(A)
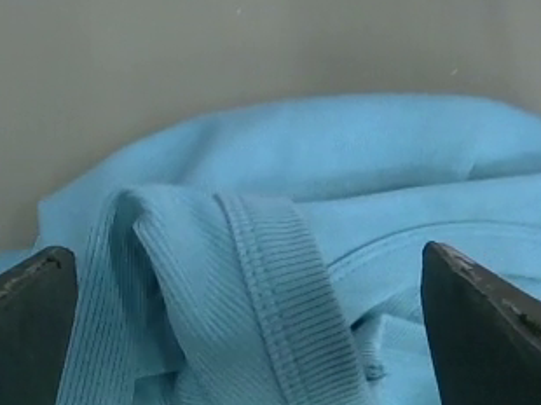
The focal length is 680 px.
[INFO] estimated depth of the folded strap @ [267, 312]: 0.154 m
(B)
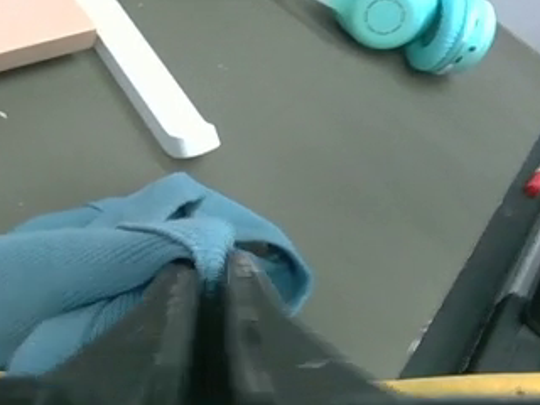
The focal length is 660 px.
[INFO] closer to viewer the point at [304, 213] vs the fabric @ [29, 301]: The fabric @ [29, 301]
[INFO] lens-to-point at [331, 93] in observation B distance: 0.557 m
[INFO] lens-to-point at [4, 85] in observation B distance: 0.426 m
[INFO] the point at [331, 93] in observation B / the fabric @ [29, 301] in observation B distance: 0.433 m
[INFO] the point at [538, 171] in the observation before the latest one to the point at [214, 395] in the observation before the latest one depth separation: 0.113 m
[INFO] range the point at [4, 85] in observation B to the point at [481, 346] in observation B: 0.375 m
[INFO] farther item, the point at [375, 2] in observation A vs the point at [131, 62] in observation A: The point at [375, 2] in observation A
